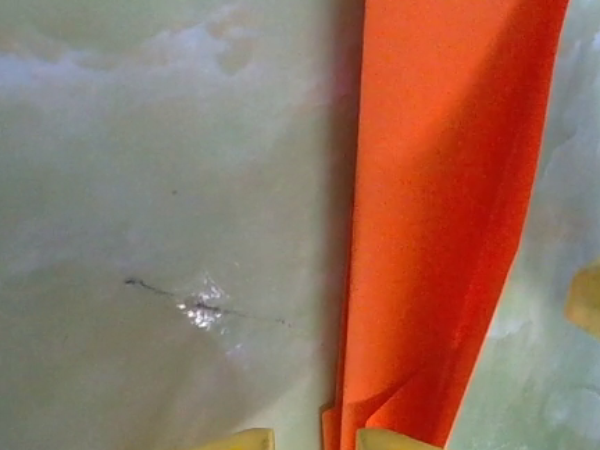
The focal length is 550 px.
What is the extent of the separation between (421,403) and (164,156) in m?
0.10

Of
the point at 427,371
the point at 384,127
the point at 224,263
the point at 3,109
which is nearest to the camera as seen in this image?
the point at 3,109

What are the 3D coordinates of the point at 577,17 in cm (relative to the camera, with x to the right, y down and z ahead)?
(8.3, -6.2, 16.5)

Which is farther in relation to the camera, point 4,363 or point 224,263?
point 224,263

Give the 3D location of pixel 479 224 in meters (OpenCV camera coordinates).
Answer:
(0.048, 0.000, 0.145)

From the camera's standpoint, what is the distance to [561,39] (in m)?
0.16

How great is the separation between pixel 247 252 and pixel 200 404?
27 millimetres

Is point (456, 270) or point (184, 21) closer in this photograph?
point (184, 21)

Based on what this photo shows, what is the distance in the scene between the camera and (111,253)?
0.08 metres

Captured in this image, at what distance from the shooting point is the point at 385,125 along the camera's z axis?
11.2 cm

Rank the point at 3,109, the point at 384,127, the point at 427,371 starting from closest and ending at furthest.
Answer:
1. the point at 3,109
2. the point at 384,127
3. the point at 427,371

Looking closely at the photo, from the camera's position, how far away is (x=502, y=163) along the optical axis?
0.15 m

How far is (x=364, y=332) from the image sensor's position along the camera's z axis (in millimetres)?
116

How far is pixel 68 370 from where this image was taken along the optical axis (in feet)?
0.25

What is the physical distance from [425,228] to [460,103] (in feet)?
0.10

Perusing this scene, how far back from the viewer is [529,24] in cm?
14.5

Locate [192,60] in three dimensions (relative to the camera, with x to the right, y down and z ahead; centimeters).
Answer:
(-1.6, -2.4, 8.2)

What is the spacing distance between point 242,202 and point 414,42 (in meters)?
0.05

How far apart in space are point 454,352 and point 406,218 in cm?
4.9

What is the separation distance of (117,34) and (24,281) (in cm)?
3.5

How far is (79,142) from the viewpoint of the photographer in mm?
72

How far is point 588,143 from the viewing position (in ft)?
0.61
